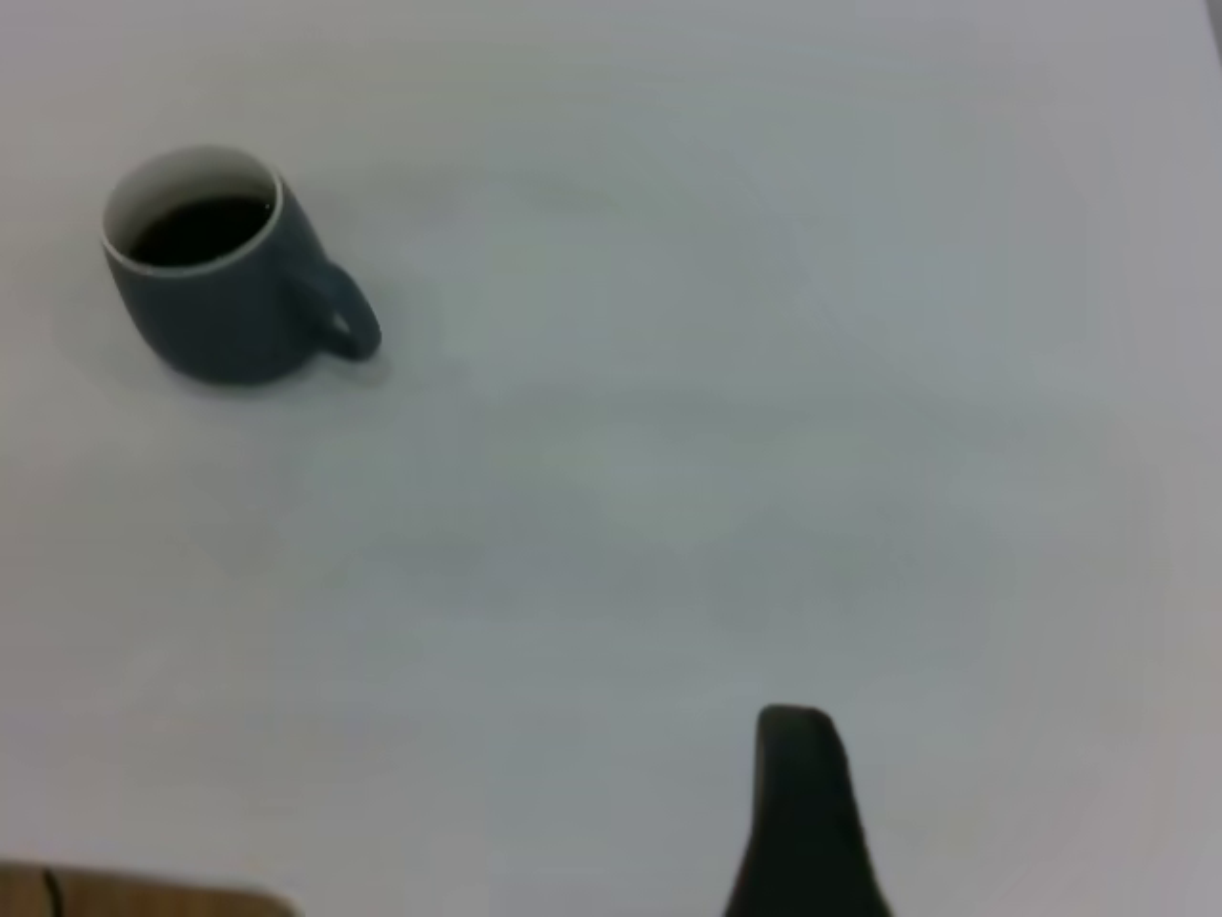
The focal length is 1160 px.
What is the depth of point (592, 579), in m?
0.516
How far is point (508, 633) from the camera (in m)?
0.503
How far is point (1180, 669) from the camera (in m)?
0.496
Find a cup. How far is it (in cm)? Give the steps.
Position in the image: (222, 295)
Opposite edges: (144, 338), (310, 223)
Apparent size = sqrt((310 - 144)**2 + (338 - 223)**2) = 202 px
Actual size ~ 9.3 cm
Distance = focal length * actual size / apparent size = 1160 * 9.3 / 202 = 53.4 cm
